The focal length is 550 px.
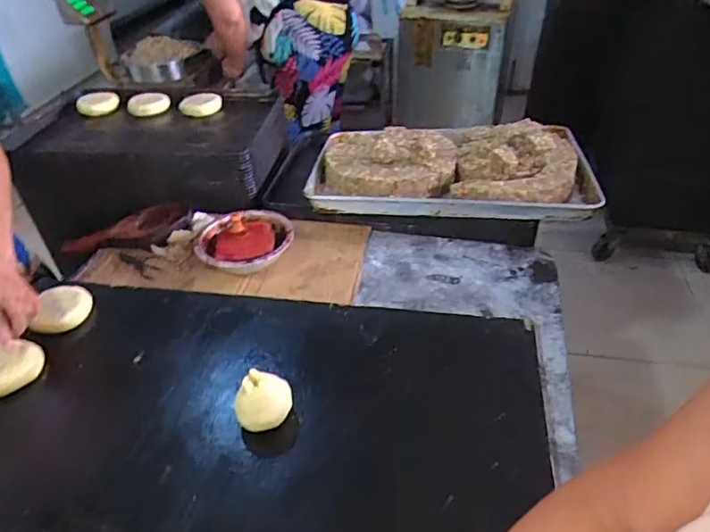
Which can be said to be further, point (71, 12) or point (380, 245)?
point (71, 12)

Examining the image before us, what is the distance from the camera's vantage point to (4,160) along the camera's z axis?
907 mm

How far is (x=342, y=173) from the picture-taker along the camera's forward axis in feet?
4.045

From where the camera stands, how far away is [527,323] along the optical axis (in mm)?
906

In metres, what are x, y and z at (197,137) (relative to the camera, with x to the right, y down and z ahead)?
(-0.359, -0.292, 1.244)

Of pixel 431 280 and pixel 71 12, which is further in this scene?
pixel 71 12

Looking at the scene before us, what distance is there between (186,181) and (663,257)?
6.504 feet

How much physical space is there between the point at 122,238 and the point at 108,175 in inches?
7.45

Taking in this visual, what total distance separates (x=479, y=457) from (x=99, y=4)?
2.206 meters

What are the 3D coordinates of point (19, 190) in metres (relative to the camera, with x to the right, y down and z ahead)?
(-0.790, -0.178, 1.284)

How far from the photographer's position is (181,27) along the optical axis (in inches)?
96.17

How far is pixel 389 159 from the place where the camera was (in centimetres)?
123.7

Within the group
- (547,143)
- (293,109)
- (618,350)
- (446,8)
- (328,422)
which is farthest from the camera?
(446,8)

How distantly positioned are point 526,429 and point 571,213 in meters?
0.529

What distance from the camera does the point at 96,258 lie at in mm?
1116

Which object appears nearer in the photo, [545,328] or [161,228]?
[545,328]

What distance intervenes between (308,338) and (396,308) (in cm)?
17.4

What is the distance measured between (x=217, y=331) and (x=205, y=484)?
10.73 inches

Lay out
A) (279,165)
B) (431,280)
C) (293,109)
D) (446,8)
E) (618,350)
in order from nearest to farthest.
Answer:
(431,280) < (279,165) < (618,350) < (293,109) < (446,8)

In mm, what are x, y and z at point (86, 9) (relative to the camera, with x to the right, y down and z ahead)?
(-984, -940, 1997)

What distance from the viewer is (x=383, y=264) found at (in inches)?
42.61

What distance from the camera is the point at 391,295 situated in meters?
0.991

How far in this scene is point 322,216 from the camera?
115.2 centimetres
